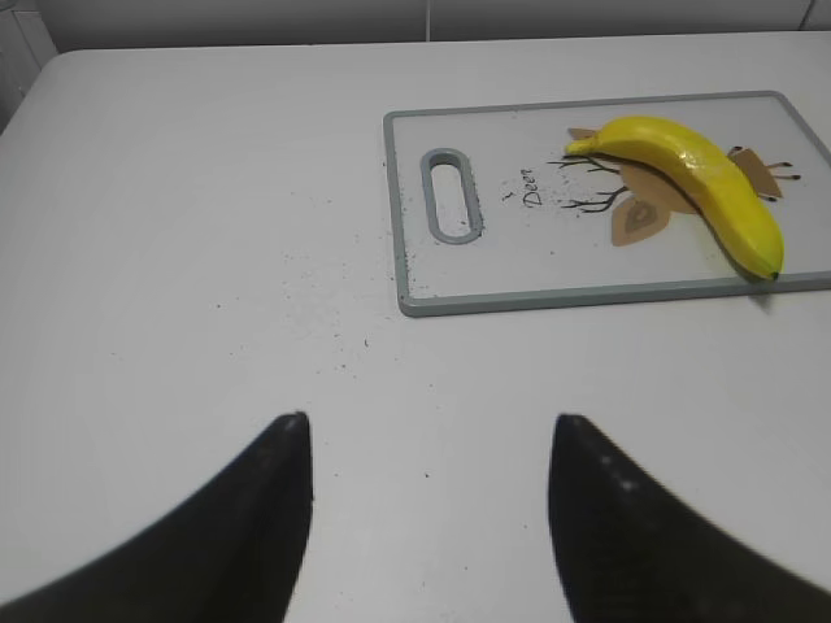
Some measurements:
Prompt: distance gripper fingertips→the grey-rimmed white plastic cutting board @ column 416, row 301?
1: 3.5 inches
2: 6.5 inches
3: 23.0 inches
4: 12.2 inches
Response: 4: 12.2 inches

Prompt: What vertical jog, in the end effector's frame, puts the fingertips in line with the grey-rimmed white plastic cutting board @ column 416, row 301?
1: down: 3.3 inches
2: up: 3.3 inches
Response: 1: down: 3.3 inches

